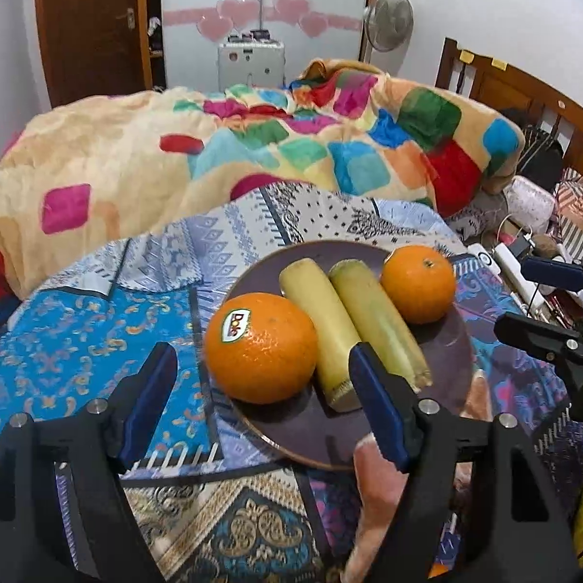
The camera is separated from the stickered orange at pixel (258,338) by 147 mm.
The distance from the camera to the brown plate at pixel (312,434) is 159 mm.
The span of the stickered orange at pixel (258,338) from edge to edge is 62 mm.
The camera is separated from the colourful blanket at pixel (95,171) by 418 mm.
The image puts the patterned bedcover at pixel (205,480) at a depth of 146 mm.
